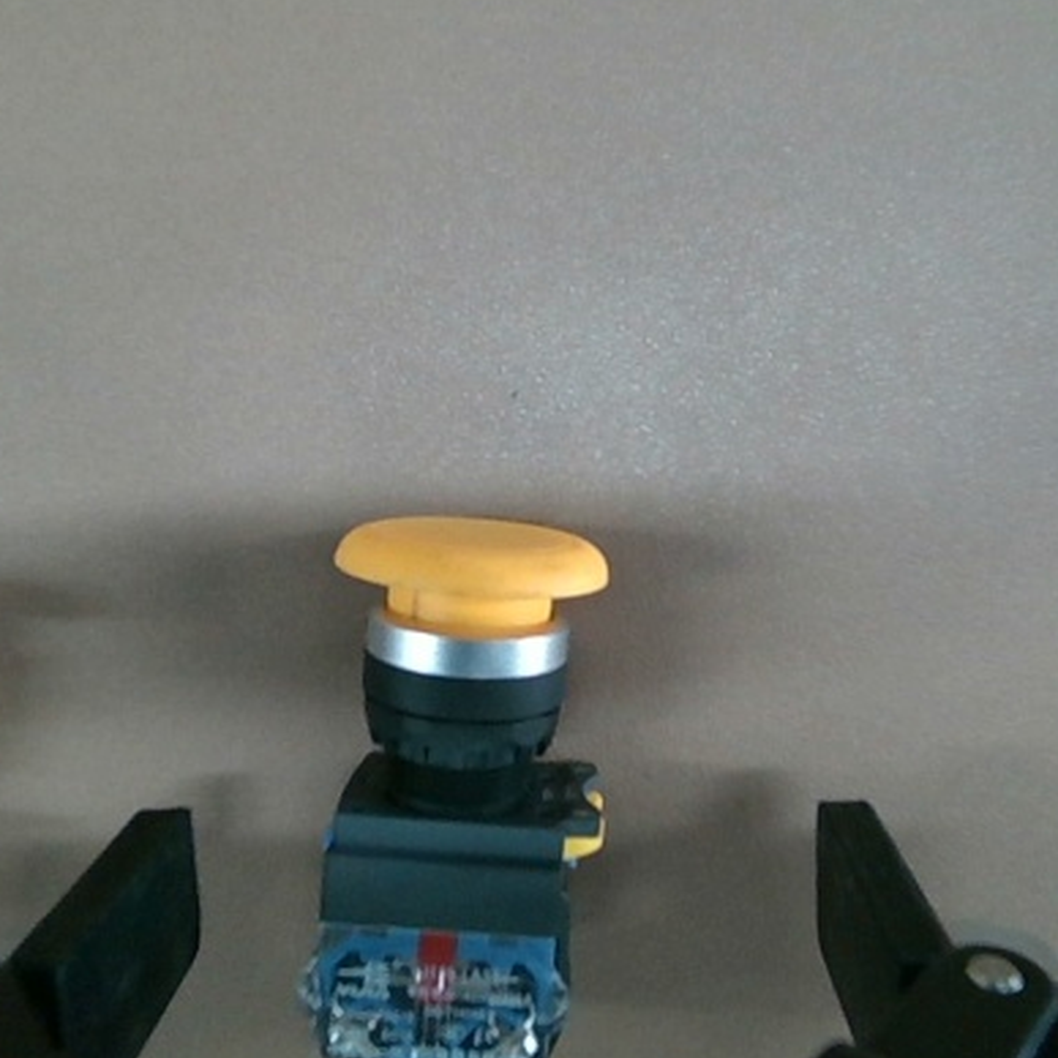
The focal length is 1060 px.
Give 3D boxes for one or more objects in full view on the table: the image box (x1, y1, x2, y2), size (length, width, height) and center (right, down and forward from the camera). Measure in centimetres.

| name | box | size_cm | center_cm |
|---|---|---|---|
| yellow push button switch | [335, 515, 608, 638] | [3.8, 1.6, 2.1] | [-0.8, 0.7, 16.3] |

